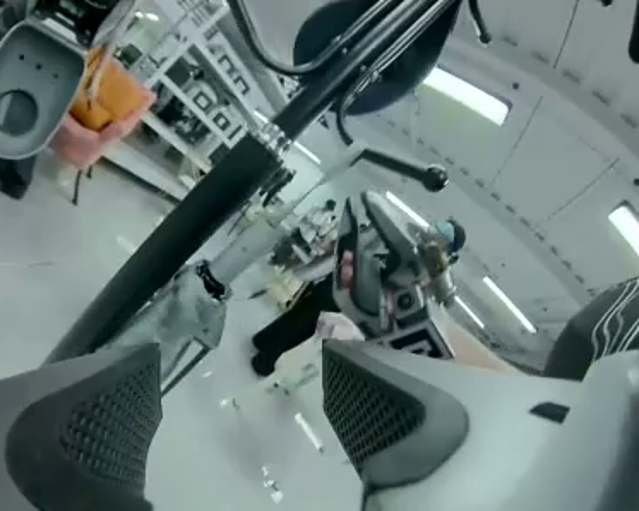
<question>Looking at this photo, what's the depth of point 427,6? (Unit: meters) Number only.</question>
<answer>0.218</answer>
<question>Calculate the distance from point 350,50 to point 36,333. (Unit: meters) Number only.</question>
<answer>1.212</answer>
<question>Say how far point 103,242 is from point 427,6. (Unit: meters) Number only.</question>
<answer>1.729</answer>
